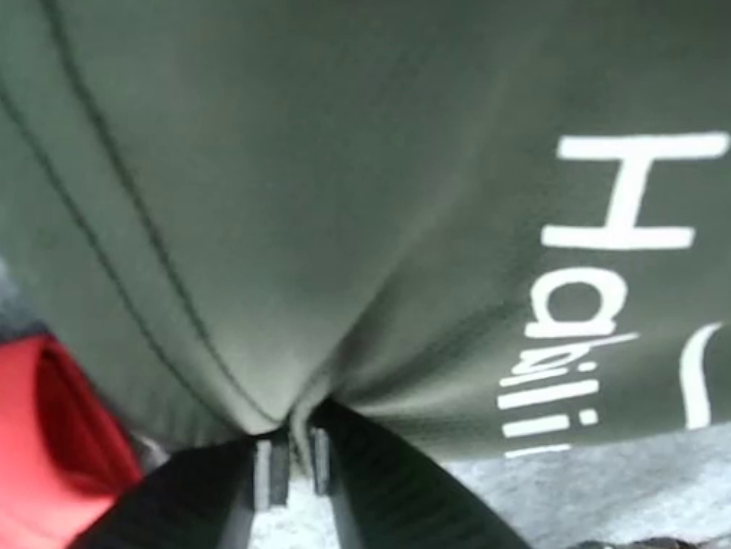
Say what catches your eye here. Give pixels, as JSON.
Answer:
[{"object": "green shirt", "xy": [350, 166]}]

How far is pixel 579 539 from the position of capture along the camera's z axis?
0.722ft

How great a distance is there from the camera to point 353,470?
0.11 meters

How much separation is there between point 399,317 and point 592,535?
0.468 ft

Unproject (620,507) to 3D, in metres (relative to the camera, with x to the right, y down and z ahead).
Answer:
(0.079, 0.073, 0.209)

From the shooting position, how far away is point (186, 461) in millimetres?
108

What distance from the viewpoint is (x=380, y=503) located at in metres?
0.10

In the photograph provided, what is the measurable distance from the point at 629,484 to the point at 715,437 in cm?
2.8

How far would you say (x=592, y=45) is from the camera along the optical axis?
96 mm

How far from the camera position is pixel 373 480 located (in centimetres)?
10.3

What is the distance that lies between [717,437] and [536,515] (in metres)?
0.06

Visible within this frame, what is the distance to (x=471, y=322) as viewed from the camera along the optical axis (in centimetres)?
12.2

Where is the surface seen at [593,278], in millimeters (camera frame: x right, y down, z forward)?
(41, 1, 122)

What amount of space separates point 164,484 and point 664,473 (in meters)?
0.16

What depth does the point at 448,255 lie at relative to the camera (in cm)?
11.5
